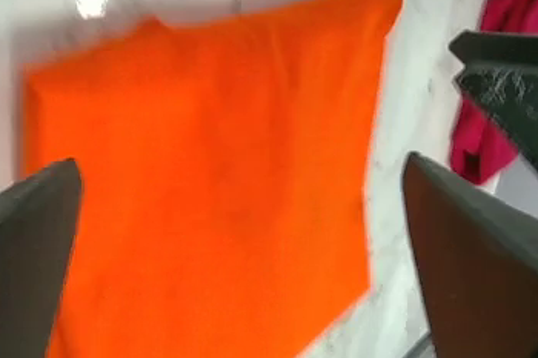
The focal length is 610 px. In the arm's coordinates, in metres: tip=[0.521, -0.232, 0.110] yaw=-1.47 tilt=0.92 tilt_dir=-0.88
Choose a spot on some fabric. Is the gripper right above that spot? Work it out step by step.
Fabric: pixel (215, 137)
Where the gripper would land: (91, 95)
Offset right in the image ≈ 0.050 m
Offset up in the image ≈ -0.033 m
Image right, in the arm's axes = (cos(yaw), sin(yaw)) = (cos(-1.47), sin(-1.47)) = (0.101, -0.995)
Image up, in the arm's axes = (-sin(yaw), cos(yaw)) = (0.995, 0.101)
Move = offset right · image right + offset up · image up = 0.050 · (0.101, -0.995) + (-0.033) · (0.995, 0.101) = (-0.028, -0.053) m
New position = tip + move = (0.521, -0.232) + (-0.028, -0.053) = (0.493, -0.285) m
Length of the move = √((-0.028)² + (-0.053)²) = 0.060 m
Lined up (within 0.02 m)? 0.060 ≥ 0.02, so no
